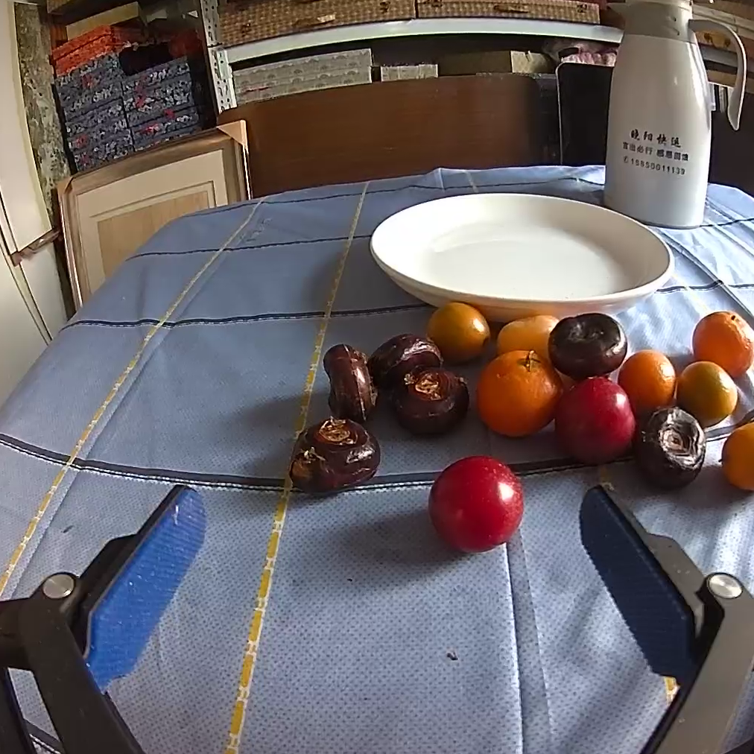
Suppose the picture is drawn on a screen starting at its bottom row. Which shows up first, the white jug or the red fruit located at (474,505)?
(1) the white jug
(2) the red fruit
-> (2) the red fruit
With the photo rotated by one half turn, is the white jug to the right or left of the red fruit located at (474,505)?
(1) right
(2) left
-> (2) left
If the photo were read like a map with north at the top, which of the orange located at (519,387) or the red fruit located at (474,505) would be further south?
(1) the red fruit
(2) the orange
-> (1) the red fruit
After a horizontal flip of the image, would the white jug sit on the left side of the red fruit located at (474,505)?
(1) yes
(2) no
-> (1) yes
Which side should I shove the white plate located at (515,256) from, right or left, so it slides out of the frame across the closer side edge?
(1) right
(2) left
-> (2) left
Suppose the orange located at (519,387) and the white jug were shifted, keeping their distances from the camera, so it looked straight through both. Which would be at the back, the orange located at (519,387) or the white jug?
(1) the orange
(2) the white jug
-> (2) the white jug
